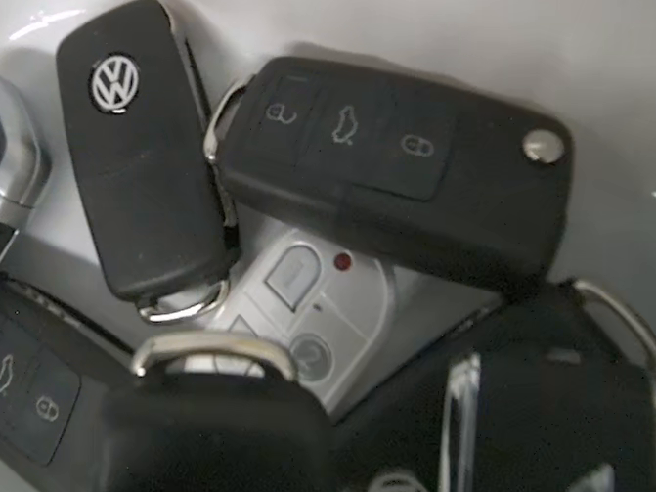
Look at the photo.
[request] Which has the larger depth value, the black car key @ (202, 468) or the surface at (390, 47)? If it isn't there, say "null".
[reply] surface at (390, 47)
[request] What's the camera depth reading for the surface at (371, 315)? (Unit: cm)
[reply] 13.9
